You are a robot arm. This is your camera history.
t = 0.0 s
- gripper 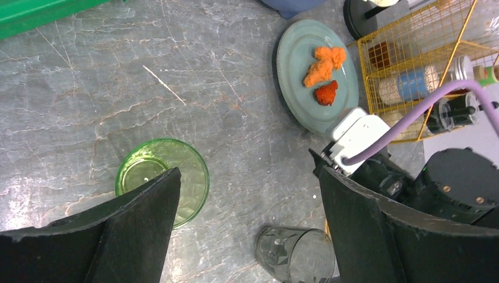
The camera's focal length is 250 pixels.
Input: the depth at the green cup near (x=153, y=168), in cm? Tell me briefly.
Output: It's roughly 30.6 centimeters from the lens.
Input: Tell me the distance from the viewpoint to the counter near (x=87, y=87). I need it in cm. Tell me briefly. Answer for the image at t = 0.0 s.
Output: Approximately 27.8 centimeters.
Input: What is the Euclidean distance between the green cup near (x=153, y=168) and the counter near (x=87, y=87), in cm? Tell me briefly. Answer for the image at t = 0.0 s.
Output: Roughly 11.4 centimeters in a straight line.
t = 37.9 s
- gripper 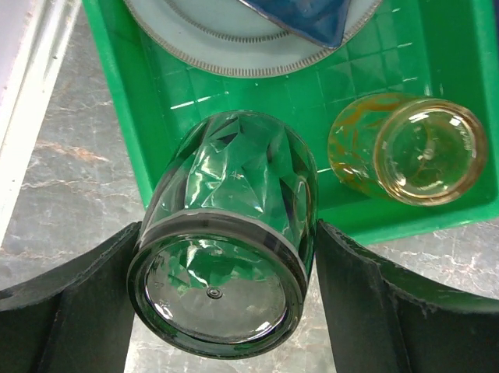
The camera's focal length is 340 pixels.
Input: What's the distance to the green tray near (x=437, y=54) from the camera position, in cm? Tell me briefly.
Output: Looks like 25.1 centimeters.
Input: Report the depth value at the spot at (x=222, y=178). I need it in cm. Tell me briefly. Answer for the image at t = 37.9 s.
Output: It's 12.0 centimeters away.
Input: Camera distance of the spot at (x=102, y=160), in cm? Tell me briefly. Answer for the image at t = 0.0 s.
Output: About 27.8 centimeters from the camera.
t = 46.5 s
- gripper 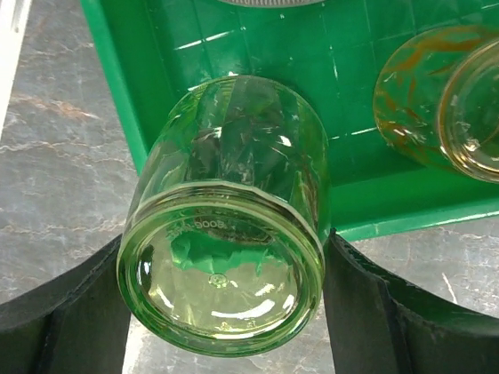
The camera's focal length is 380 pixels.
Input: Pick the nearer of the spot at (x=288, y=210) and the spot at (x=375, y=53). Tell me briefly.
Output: It looks like the spot at (x=288, y=210) is nearer.
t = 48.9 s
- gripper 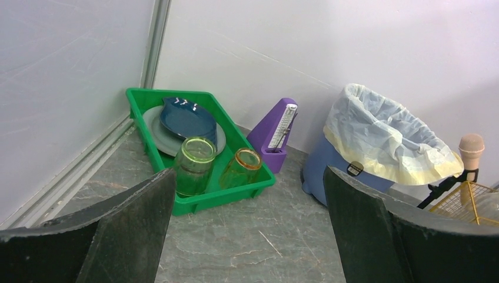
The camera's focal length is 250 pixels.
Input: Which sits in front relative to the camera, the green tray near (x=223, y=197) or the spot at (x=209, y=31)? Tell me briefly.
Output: It's the green tray near (x=223, y=197).
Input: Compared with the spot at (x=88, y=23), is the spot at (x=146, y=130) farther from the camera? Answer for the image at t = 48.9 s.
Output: Yes
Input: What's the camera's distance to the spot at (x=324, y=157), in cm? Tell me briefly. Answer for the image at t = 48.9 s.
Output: Close to 63.4 centimeters.
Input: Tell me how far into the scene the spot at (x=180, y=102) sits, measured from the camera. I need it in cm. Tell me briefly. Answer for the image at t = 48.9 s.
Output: The spot at (x=180, y=102) sits about 68.6 centimeters away.
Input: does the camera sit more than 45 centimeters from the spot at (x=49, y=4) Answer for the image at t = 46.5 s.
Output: No
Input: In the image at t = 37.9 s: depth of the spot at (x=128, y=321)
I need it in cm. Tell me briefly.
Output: It's about 11.6 centimeters away.
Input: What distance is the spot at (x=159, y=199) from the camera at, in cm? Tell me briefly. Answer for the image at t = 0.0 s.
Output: That's 11.4 centimeters.
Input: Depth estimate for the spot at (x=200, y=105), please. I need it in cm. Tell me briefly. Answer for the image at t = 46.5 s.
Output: 13.8 centimeters from the camera.
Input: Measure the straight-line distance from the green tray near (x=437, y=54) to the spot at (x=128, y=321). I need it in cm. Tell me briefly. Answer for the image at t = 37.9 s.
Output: 26.9 centimeters or so.
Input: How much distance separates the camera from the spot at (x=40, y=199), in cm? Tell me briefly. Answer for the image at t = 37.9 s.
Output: Approximately 30.5 centimeters.
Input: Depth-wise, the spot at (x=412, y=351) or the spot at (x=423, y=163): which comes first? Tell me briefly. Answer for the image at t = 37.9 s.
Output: It looks like the spot at (x=412, y=351) is nearer.
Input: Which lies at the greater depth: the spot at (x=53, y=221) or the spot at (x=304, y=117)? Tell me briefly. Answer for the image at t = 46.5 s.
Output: Probably the spot at (x=53, y=221).
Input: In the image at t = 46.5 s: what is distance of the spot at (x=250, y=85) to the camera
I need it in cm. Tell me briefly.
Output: Estimated at 14.7 centimeters.
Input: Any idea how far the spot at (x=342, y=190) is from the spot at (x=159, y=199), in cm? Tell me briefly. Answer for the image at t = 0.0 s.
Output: Close to 8.2 centimeters.
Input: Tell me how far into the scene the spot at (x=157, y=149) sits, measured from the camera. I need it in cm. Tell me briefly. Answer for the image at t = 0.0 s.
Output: It's roughly 23.7 centimeters from the lens.
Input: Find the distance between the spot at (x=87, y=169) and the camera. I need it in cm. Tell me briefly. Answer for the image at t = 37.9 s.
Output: 29.8 centimeters from the camera.
